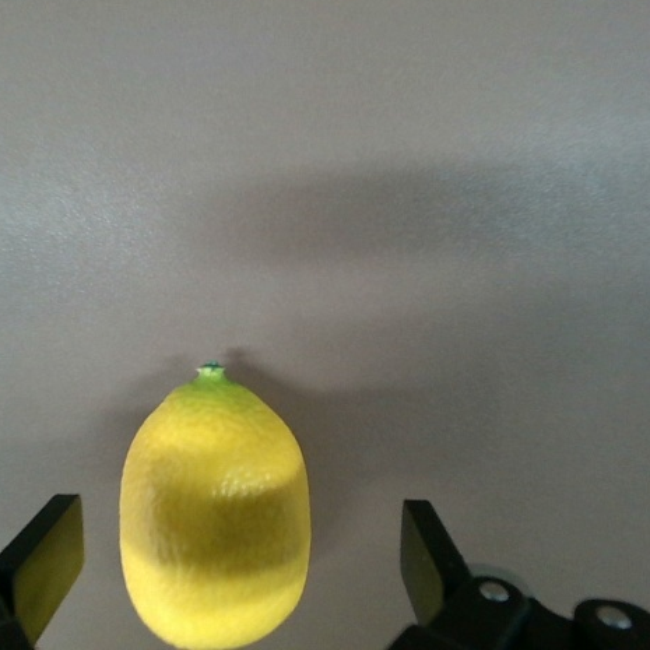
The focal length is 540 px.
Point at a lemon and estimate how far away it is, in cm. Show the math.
Position in the image: (214, 492)
Opposite edges: (120, 506), (308, 506)
Apparent size = 308 − 120 = 188 px
Real size ≈ 5.7 cm
Depth = focal length × real size ÷ apparent size = 540 × 5.7 ÷ 188 = 16.4 cm
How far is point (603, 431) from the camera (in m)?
0.212
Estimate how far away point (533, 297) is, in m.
0.202
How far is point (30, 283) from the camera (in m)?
0.195
